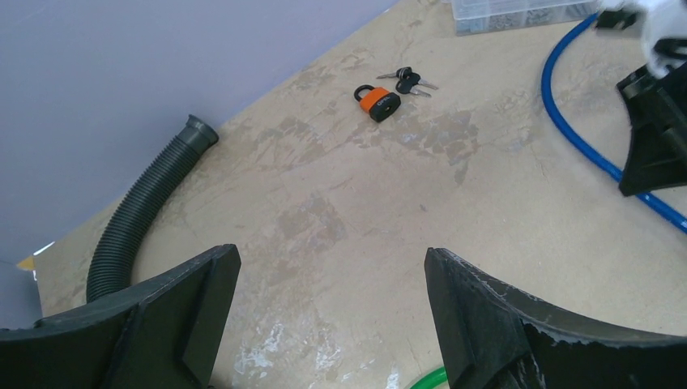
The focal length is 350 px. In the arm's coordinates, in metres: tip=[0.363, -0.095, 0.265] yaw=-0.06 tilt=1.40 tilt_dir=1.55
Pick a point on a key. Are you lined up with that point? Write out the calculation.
Key: pixel (407, 88)
Spot straight below the gripper: (399, 345)
Error right in the picture: about 0.041 m
Error up in the picture: about 0.344 m
Picture right, in the arm's axes = (cos(yaw), sin(yaw)) = (cos(-0.06), sin(-0.06)) = (0.998, -0.060)
Picture up, in the arm's axes = (-sin(yaw), cos(yaw)) = (0.060, 0.998)
Move = error right * picture right + error up * picture up = 0.041 * (0.998, -0.060) + 0.344 * (0.060, 0.998) = (0.062, 0.341) m
New position = tip + move = (0.363, -0.095) + (0.062, 0.341) = (0.425, 0.246) m
Distance to move = sqrt(0.062^2 + 0.341^2) = 0.347 m
Lined up (within 0.02 m)? 0.347 >= 0.02, so no
